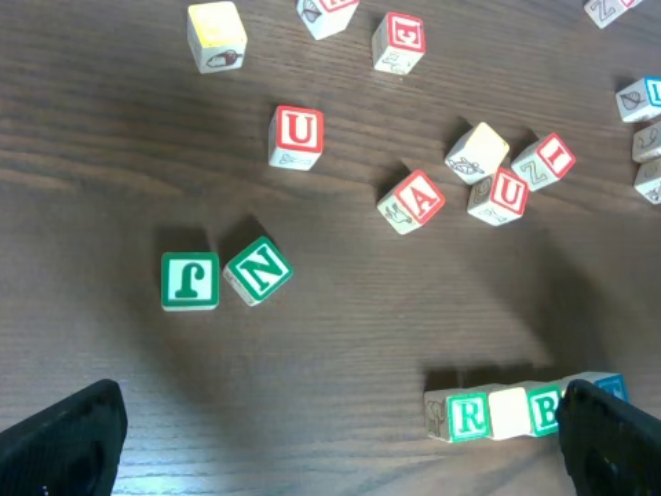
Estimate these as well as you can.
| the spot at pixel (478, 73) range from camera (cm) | 38.6 |
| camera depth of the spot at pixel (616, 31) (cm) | 45.7 |
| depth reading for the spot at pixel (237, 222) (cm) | 29.5 |
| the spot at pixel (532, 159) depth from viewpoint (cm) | 35.2 |
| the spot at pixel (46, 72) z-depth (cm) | 27.7 |
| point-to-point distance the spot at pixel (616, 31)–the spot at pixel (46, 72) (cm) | 52.0 |
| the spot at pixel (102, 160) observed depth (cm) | 27.6 |
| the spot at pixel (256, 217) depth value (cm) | 29.9 |
